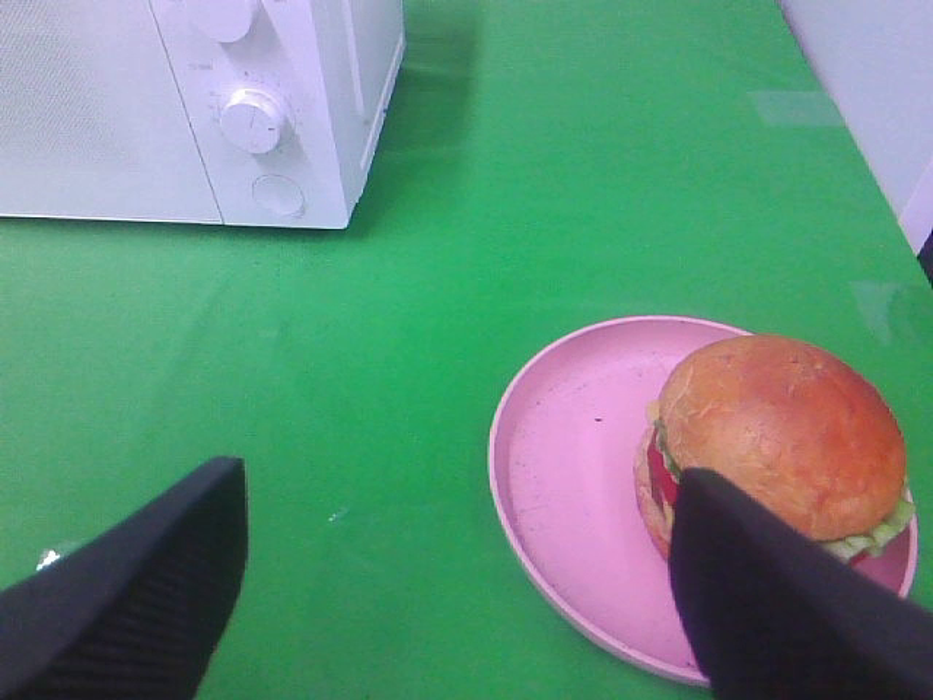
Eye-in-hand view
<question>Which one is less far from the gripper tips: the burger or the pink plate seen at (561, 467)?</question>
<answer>The burger</answer>
